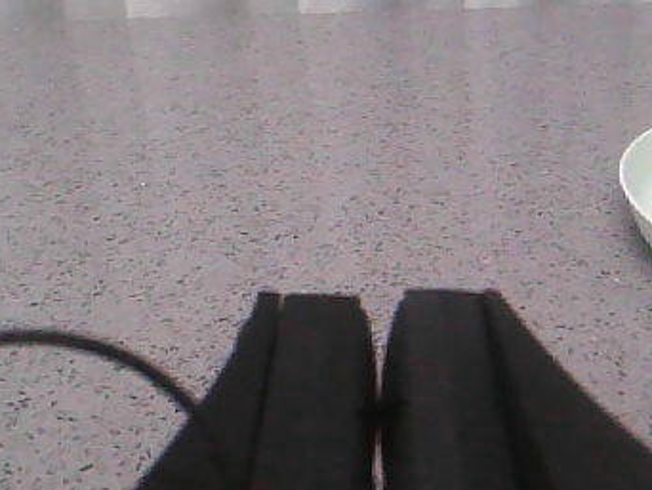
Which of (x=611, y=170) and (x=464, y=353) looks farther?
(x=611, y=170)

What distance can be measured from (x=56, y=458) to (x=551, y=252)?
17.9 cm

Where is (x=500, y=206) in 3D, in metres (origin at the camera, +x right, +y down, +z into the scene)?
(0.070, -0.015, 0.373)

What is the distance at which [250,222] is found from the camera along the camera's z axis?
14.77 inches

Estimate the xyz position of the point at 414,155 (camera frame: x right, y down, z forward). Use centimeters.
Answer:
(4.1, -4.1, 42.8)

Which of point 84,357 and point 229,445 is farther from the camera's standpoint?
point 84,357

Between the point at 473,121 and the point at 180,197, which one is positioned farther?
the point at 473,121

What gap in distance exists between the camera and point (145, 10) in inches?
27.60

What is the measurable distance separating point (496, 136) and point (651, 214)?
0.375 feet

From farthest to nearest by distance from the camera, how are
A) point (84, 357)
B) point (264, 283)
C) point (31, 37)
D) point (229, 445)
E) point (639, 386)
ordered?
point (31, 37) → point (264, 283) → point (84, 357) → point (639, 386) → point (229, 445)

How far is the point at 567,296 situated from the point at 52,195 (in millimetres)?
224

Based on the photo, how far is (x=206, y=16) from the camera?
0.699 metres

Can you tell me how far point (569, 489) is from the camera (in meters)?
0.075

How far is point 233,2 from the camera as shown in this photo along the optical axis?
0.722 meters

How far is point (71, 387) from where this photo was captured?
283 mm

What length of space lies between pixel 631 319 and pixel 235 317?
0.127m

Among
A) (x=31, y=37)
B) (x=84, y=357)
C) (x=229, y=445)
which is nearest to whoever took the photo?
(x=229, y=445)

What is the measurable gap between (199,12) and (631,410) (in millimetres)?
539

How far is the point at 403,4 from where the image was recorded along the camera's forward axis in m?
0.709

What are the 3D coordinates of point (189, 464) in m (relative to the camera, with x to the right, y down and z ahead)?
(-0.012, 0.019, 0.084)

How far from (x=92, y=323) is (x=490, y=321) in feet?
0.738

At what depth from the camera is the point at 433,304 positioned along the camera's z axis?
0.117 meters

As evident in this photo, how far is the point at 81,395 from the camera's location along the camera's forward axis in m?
0.279
